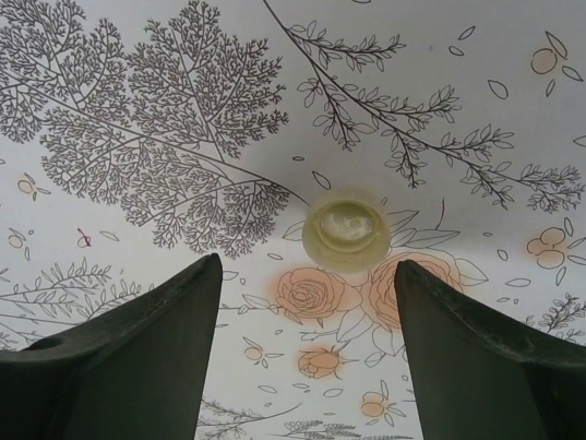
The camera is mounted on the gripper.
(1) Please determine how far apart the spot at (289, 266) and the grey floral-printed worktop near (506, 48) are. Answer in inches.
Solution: 4.2 in.
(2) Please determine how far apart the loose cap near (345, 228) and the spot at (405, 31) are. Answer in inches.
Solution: 2.7 in.
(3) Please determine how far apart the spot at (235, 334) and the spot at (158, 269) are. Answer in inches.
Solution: 1.7 in.
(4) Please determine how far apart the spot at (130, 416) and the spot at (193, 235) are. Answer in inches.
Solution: 3.7 in.
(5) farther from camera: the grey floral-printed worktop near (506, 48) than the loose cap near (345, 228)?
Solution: No.
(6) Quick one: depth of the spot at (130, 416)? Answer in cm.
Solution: 7.8 cm.
